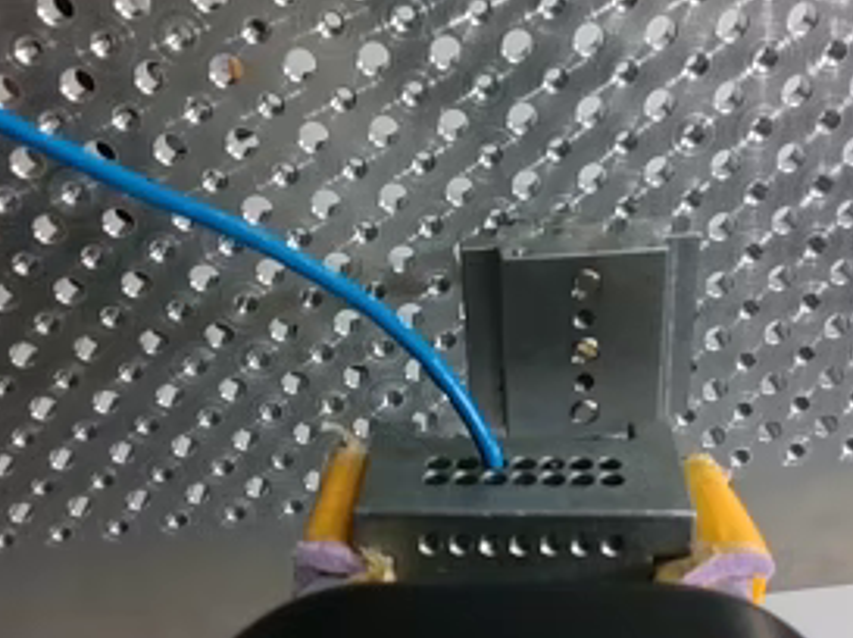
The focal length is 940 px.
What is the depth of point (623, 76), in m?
0.268
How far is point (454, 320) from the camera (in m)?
0.300
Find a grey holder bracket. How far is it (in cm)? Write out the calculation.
Pixel: (579, 304)
Opposite edges: (467, 336), (692, 327)
Size in pixels = √((692 - 467)² + (336 - 327)²) = 225 px
Real size ≈ 4.3 cm
Distance from the camera = focal length · real size / size in pixels = 940 · 4.3 / 225 = 18.0 cm
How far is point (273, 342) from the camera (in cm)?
29.9
